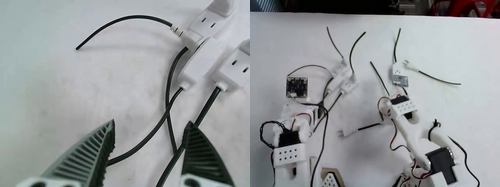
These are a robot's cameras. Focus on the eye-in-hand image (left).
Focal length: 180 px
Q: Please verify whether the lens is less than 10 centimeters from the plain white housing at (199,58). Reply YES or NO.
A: NO
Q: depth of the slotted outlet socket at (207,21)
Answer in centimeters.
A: Around 17.0 centimeters.
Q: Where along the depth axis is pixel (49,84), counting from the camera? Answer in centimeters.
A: Maybe 19.0 centimeters.
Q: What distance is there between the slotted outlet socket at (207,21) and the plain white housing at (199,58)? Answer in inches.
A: Roughly 1.8 inches in a straight line.
